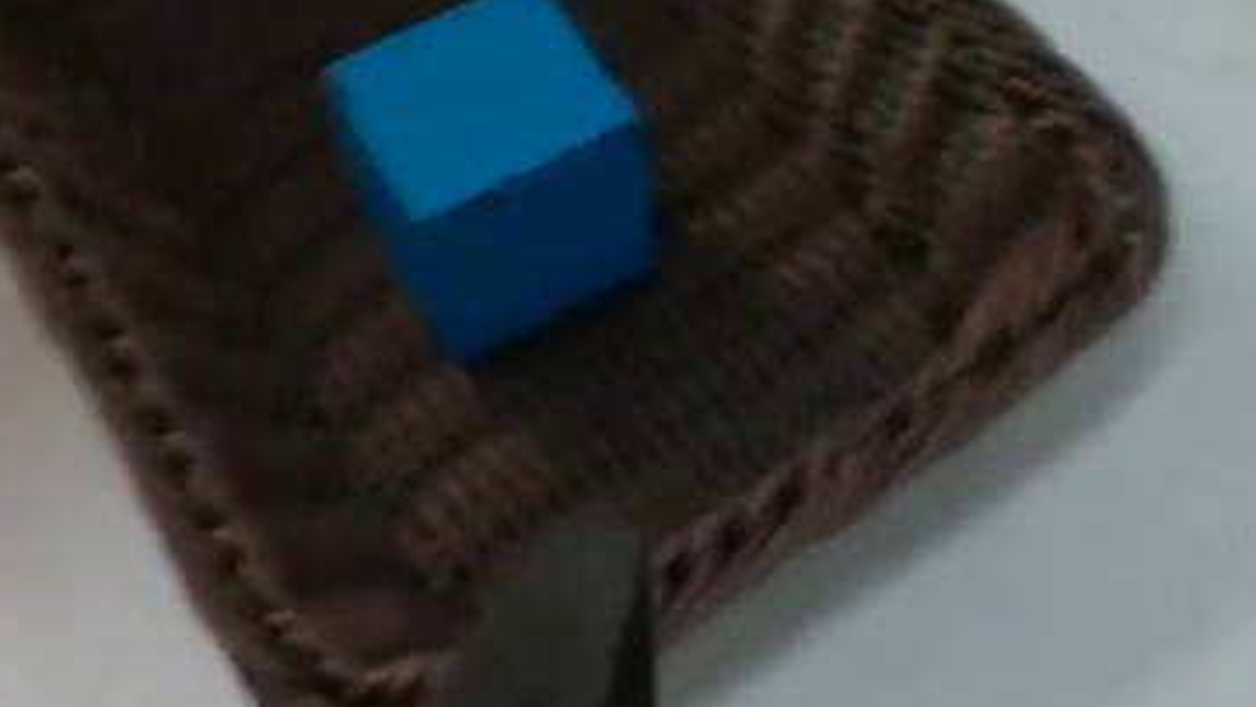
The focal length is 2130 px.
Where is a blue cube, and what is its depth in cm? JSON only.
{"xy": [502, 159], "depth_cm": 42.0}
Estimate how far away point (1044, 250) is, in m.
0.409
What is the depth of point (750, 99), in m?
0.494
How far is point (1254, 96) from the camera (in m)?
0.501
